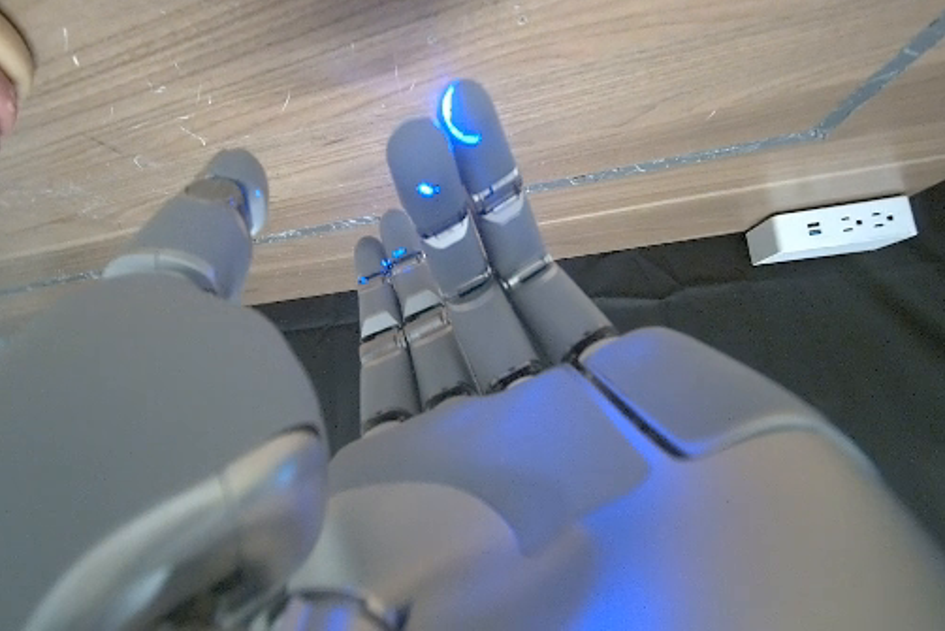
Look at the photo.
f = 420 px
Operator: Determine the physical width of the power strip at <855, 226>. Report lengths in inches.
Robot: 2.0 in
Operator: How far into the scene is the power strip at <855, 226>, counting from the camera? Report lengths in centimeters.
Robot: 47.9 cm
